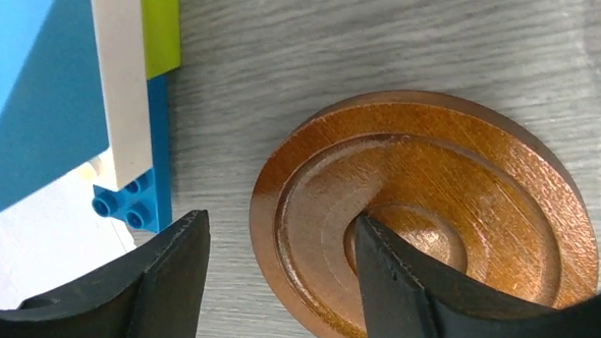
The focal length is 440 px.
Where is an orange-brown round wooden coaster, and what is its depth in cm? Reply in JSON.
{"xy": [413, 156], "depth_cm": 12.8}
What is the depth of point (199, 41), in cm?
14.9
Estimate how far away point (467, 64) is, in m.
0.12
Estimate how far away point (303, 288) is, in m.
0.17
